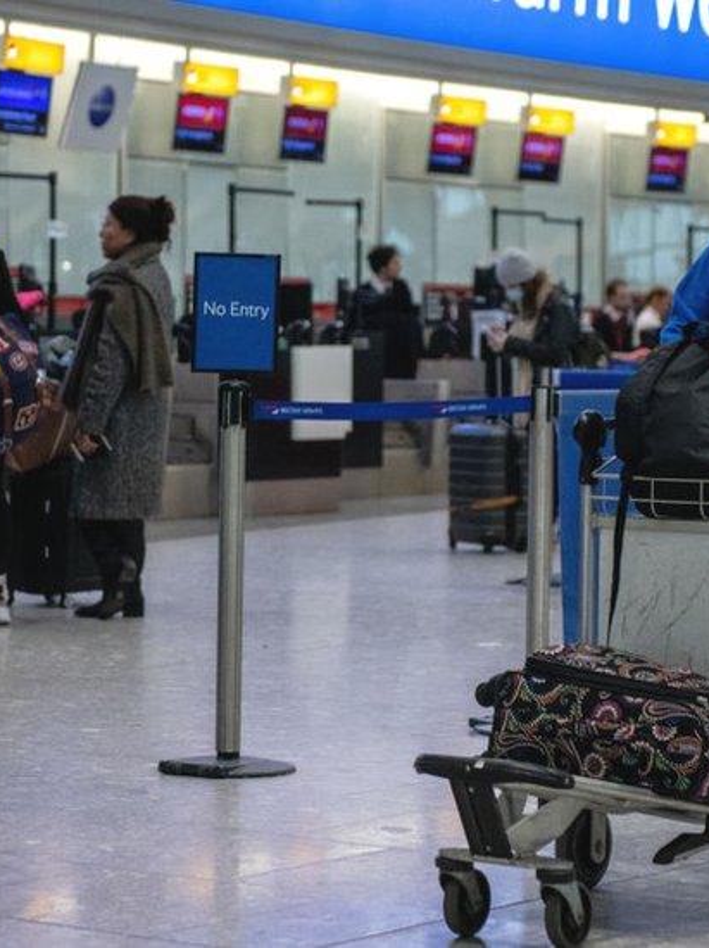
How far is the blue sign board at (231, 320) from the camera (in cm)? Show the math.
Edge pixels: (236, 252), (236, 374)
Physical size ≈ 34.0 cm
Apparent size = 374 - 252 = 122 px
Focal length ≈ 2550 px
Depth = focal length · physical size / apparent size = 2550 · 34.0 / 122 = 710.7 cm
